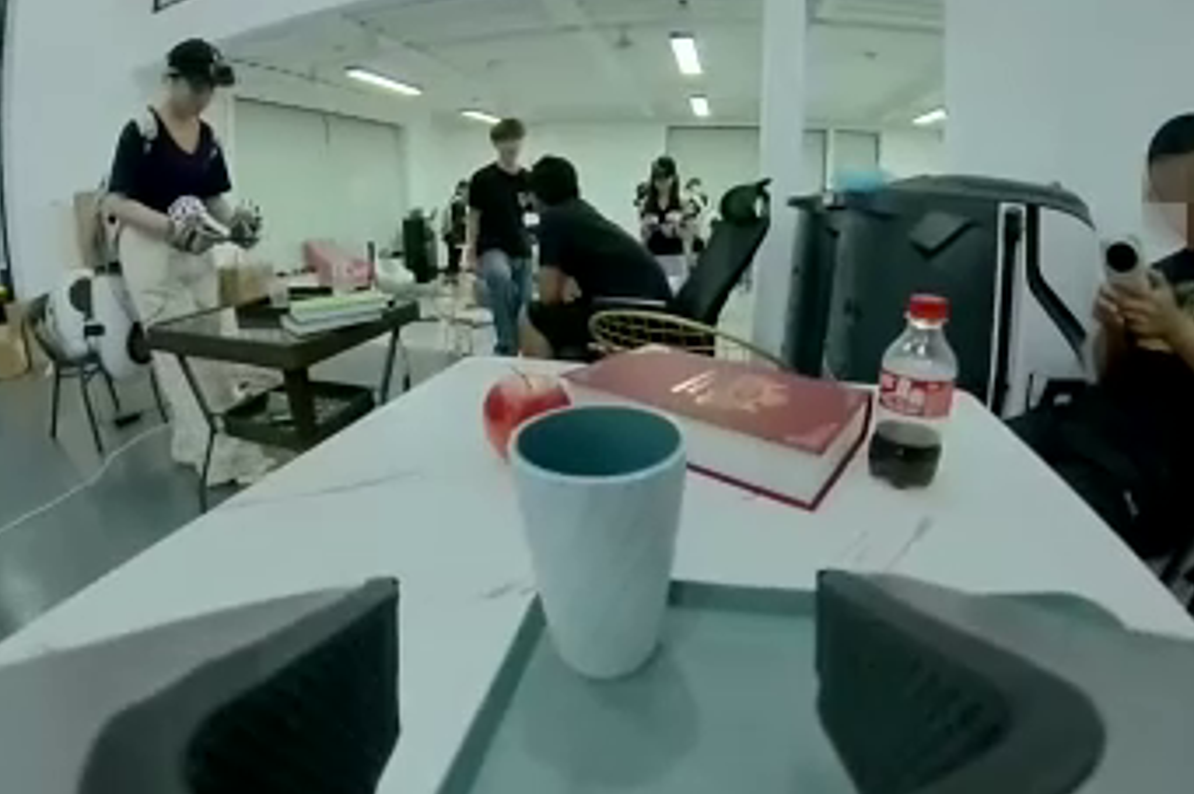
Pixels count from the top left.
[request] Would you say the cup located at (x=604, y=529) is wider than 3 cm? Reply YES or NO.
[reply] YES
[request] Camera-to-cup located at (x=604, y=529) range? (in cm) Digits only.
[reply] 20.3
